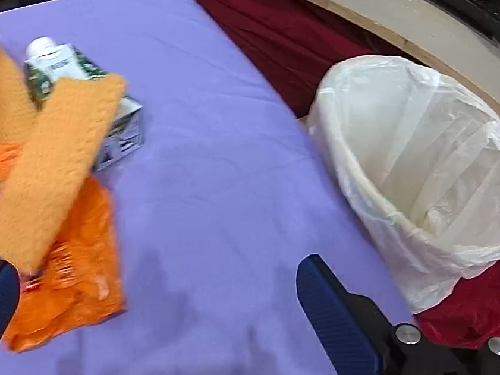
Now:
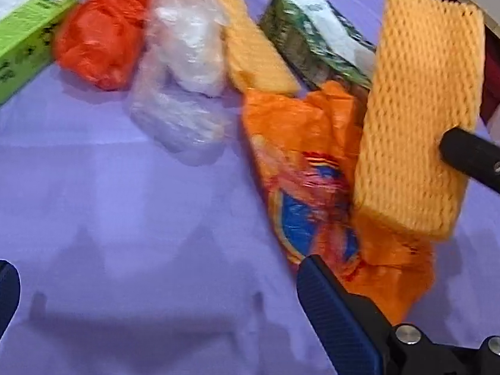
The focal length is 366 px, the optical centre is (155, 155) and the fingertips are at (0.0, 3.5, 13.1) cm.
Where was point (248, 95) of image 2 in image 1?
out of view
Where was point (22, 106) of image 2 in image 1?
out of view
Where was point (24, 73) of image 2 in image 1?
out of view
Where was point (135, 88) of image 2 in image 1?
out of view
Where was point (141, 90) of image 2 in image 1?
out of view
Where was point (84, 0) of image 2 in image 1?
out of view
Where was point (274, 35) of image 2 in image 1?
[36, 96]
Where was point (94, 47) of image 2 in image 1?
out of view
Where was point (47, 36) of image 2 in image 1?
out of view
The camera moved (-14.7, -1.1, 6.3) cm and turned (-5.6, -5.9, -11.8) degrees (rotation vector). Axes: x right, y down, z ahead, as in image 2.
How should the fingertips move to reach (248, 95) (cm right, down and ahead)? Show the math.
Same point in image 1: out of view, so can't triangulate
Depth by eye ≈ 20.4 cm
Right of the camera ≈ 5.3 cm
Down from the camera ≈ -3.5 cm
From the fingertips = (right, down, depth) - fingertips = (5.3, -3.5, 20.4) - (0.0, 3.5, 13.1) = (5.3, -7.0, 7.3) cm
Between the fingers? no
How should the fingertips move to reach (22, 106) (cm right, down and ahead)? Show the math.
Same point in image 1: out of view, so can't triangulate
Depth by eye ≈ 21.5 cm
Right of the camera ≈ -8.2 cm
Down from the camera ≈ -3.1 cm
From the fingertips = (right, down, depth) - fingertips = (-8.2, -3.1, 21.5) - (0.0, 3.5, 13.1) = (-8.2, -6.6, 8.4) cm
Between the fingers? no
